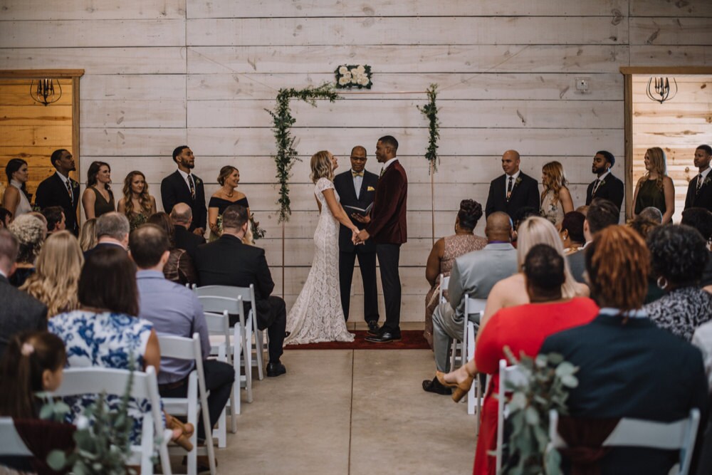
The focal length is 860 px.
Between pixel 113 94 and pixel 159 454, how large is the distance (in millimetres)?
6116

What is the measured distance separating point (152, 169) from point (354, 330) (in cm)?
269

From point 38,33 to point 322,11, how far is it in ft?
9.55

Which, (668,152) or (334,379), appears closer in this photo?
(334,379)

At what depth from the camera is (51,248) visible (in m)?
3.67

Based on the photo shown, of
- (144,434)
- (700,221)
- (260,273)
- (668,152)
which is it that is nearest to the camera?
(144,434)

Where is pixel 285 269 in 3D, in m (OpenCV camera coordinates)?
(-0.72, 0.33, 8.85)

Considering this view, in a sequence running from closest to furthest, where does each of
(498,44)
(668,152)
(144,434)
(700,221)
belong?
(144,434) → (700,221) → (498,44) → (668,152)

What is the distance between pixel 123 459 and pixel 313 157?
5.25 metres

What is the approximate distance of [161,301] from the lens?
381cm

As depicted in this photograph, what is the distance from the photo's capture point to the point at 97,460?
7.93 feet

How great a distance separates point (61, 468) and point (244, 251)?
335cm

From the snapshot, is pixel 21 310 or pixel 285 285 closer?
pixel 21 310

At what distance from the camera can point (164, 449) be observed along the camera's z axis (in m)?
3.17

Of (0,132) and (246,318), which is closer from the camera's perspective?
(246,318)

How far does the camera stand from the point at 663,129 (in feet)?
35.0

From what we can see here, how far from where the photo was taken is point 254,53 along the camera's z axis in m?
8.71

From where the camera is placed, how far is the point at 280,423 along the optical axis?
5000mm

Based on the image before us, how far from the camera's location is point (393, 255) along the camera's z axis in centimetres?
755

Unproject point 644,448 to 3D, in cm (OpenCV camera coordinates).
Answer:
(86, 63, 258)

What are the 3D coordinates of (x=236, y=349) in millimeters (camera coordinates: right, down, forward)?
(-687, 644, 4957)

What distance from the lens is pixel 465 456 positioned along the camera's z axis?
4.41 metres

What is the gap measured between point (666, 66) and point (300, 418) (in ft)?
18.8
